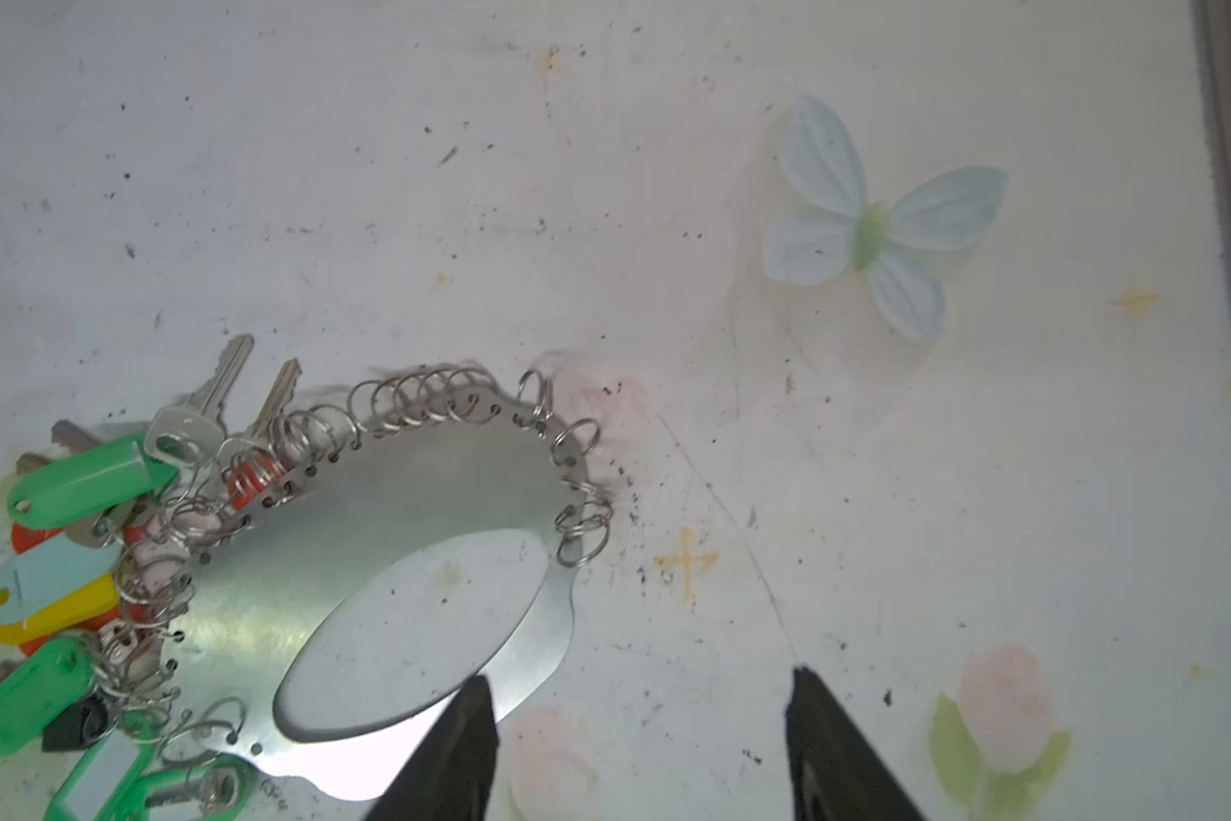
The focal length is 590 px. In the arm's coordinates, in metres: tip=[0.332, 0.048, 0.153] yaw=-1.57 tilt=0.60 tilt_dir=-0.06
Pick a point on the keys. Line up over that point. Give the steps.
Keys: pixel (85, 534)
Going straight down, the gripper lands at: (621, 550)
Gap right in the image ≈ -0.204 m
Gap up in the image ≈ 0.010 m
Image right, in the arm's axes = (cos(yaw), sin(yaw)) = (cos(-1.57), sin(-1.57)) = (0.001, -1.000)
Image up, in the arm's axes = (-sin(yaw), cos(yaw)) = (1.000, 0.001)
Move = gap right × image right + gap up × image up = -0.204 × (0.001, -1.000) + 0.010 × (1.000, 0.001) = (0.010, 0.204) m
Target = tip + move = (0.332, 0.048) + (0.010, 0.204) = (0.342, 0.252) m
Length of the move = √(0.010² + 0.204²) = 0.204 m
Lined up before the move (within 0.02 m)? 0.204 ≥ 0.02, so no
